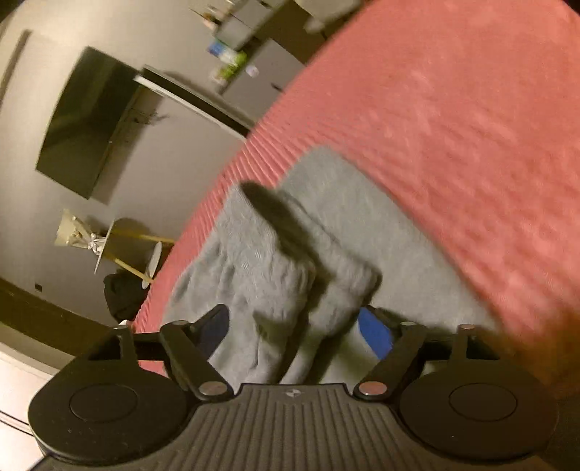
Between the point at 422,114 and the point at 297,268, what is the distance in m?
0.191

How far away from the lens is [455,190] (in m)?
0.167

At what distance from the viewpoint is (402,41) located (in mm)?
271

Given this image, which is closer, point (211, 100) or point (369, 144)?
point (369, 144)

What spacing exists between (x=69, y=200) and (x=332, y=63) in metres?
2.127

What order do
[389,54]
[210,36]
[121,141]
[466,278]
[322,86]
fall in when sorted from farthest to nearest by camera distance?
1. [121,141]
2. [210,36]
3. [322,86]
4. [389,54]
5. [466,278]

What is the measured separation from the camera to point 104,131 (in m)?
1.313

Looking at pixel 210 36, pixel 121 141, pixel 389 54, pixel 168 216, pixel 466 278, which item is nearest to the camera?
pixel 466 278

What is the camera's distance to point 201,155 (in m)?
1.744

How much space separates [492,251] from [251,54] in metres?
1.432

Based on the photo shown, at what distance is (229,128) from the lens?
142.6cm

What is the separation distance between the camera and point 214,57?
4.232 feet

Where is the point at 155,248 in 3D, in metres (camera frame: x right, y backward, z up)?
(-1.096, -1.916, -0.020)

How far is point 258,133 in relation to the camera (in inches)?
19.50

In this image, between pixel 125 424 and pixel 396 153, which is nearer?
pixel 125 424

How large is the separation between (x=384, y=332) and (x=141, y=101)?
6.302ft

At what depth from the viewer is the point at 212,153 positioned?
5.760ft

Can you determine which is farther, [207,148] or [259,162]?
[207,148]

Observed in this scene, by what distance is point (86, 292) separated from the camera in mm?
1995

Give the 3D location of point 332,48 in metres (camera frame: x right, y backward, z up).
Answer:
(0.073, -0.429, 0.395)

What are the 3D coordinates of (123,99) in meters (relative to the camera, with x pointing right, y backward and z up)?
(-1.077, -1.251, 0.919)

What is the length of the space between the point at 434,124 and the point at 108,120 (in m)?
1.848

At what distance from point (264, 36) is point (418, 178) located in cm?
136.6
